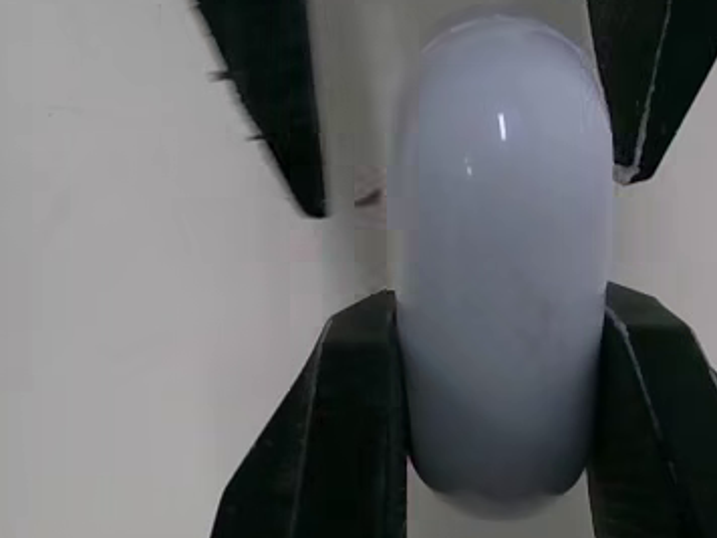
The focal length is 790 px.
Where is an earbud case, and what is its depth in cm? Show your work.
Position in the image: (504, 208)
Edges: (399, 260), (605, 269)
Size in pixels = √((605 − 399)² + (269 − 260)²) = 206 px
Real size ≈ 1.9 cm
Depth = focal length × real size / size in pixels = 790 × 1.9 / 206 = 7.3 cm
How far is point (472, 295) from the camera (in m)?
0.07
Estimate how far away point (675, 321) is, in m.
0.08
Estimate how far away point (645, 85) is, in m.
0.08
